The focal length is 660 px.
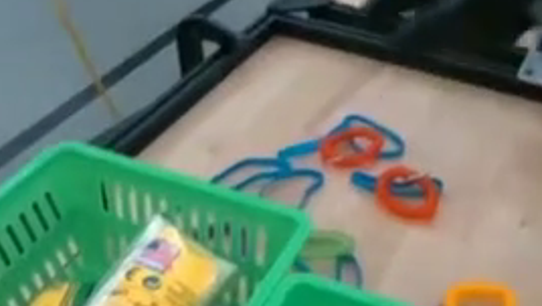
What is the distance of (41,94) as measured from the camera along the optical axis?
2.32 meters

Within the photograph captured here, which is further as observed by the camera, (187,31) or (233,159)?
(187,31)

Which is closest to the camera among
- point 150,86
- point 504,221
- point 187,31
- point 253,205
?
point 253,205

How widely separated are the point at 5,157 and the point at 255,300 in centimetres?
199.8

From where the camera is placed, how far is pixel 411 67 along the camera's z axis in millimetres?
707

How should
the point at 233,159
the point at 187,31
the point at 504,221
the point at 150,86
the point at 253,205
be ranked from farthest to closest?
the point at 150,86 > the point at 187,31 > the point at 233,159 > the point at 504,221 > the point at 253,205

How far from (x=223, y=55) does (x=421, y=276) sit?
0.35 metres

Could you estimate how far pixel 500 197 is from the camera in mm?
536

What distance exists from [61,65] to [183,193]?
2331 mm

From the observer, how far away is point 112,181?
268mm

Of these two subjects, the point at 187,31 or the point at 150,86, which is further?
the point at 150,86

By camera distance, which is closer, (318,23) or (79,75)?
(318,23)

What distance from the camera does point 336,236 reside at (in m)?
0.51

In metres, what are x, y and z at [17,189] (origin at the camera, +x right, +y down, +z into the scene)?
(-0.093, 0.014, 0.256)

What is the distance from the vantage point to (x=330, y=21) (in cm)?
77.4

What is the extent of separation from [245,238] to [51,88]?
222.5cm

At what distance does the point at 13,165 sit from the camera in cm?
201.0

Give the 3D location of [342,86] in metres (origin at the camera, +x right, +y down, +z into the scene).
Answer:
(0.075, -0.067, 0.684)

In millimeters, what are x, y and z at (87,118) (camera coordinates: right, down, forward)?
(-569, -101, 2191)

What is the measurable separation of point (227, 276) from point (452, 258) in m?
0.30

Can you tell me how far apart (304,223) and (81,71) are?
2300 mm

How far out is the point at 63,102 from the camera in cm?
226.9

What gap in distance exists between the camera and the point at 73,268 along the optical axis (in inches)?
11.10
